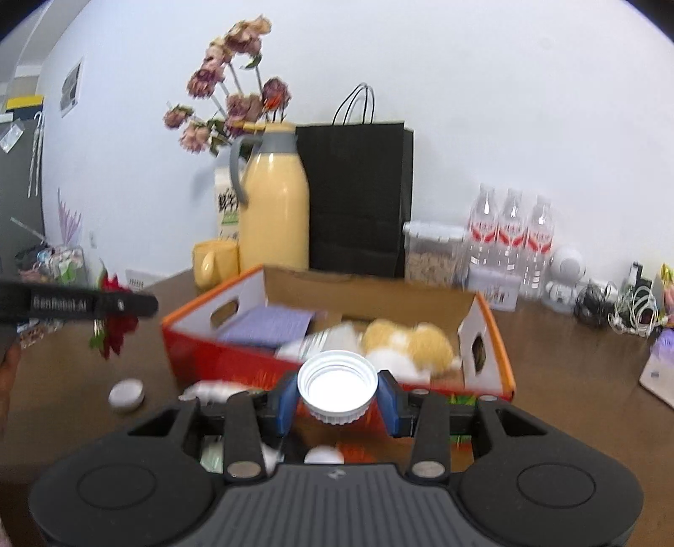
Which is farther from the spot the photo was taken from, the white plastic lid seen at 337,385 or point 379,343?
point 379,343
Depth comparison between point 285,273 and the box seen at 236,362: which is farther?
point 285,273
Which is closest to the camera between the yellow plush seen at 415,339 and point 293,205?
yellow plush seen at 415,339
In this picture, how far from the camera is the round white lid seen at 125,394, in mm? Just the number.
264
